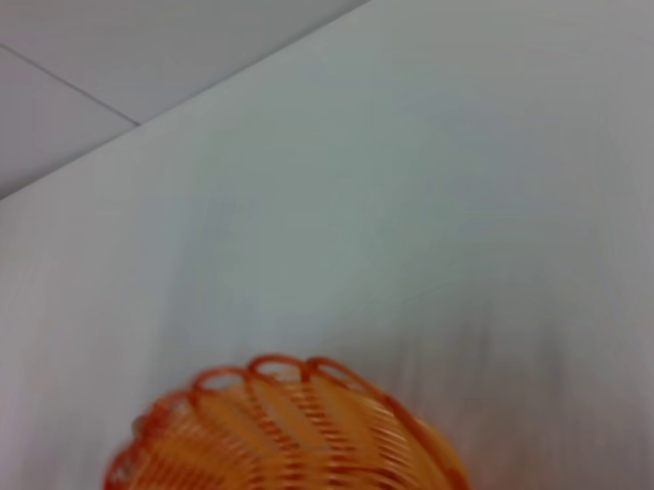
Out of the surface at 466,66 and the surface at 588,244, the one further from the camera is the surface at 466,66.
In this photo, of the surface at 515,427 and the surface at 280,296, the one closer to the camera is the surface at 515,427.
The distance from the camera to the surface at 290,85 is 15.8 inches.
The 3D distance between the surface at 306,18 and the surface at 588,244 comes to 9.7 inches.
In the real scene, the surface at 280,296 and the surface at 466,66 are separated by 6.0 inches, point to point.
